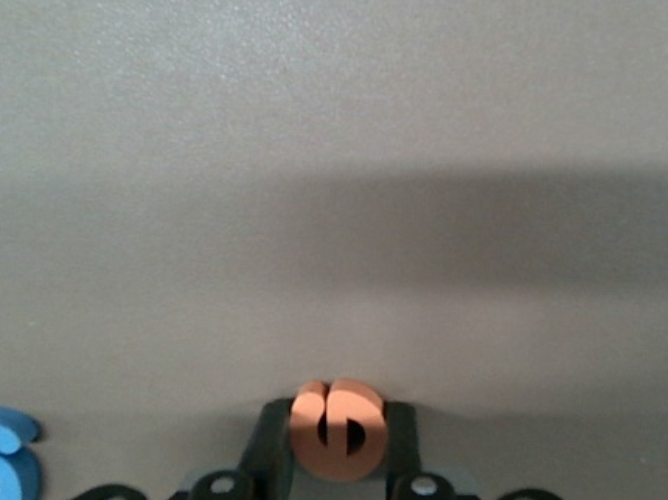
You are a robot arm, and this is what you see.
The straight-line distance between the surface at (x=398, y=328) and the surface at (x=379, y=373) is 13 millimetres.
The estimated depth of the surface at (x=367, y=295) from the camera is 154 millimetres.
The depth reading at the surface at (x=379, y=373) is 158 millimetres.
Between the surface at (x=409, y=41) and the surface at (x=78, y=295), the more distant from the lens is the surface at (x=78, y=295).
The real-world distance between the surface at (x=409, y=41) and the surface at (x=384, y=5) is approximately 10 millimetres.
